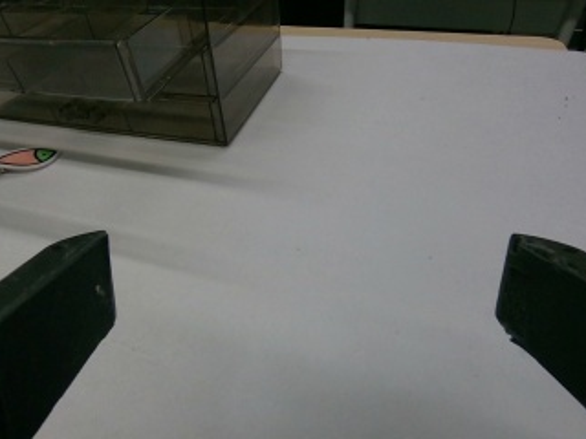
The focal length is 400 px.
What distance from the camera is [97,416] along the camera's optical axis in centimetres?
14.9

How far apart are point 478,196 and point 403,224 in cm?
5.1

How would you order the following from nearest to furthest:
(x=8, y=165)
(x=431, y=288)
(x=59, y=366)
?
(x=59, y=366)
(x=431, y=288)
(x=8, y=165)

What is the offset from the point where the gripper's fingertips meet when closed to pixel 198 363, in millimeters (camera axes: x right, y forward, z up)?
(-41, 52, -54)

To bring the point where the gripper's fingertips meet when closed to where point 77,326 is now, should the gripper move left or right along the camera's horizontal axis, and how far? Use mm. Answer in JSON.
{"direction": "left", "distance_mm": 44}

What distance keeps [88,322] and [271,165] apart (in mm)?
196

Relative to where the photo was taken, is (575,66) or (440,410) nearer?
(440,410)

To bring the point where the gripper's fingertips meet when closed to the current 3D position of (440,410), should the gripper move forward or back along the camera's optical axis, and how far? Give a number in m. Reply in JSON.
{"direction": "forward", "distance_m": 0.036}

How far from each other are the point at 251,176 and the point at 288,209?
4.1cm

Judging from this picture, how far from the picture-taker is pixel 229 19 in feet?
0.83

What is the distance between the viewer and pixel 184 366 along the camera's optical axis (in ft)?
0.54

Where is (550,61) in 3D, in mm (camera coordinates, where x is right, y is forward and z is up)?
(225, 361, 139)

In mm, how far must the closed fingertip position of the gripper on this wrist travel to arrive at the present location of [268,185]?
140

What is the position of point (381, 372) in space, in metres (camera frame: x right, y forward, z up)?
(0.035, 0.160, -0.061)

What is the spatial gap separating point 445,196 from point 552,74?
0.653 feet

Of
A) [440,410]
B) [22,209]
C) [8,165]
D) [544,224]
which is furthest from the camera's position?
[8,165]

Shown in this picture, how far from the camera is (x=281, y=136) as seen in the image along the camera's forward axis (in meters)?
0.29

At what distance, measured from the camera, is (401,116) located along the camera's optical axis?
0.998ft

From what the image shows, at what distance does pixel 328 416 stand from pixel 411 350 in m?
0.04

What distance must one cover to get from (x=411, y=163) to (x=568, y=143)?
105 millimetres

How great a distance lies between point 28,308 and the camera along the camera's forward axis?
61mm

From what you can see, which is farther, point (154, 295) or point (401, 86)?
point (401, 86)

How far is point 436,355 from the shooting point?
0.17 m

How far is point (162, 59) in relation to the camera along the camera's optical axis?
8.01 inches

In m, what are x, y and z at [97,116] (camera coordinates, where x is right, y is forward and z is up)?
(-0.150, 0.297, 0.080)

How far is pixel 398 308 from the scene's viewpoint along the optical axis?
0.18 m
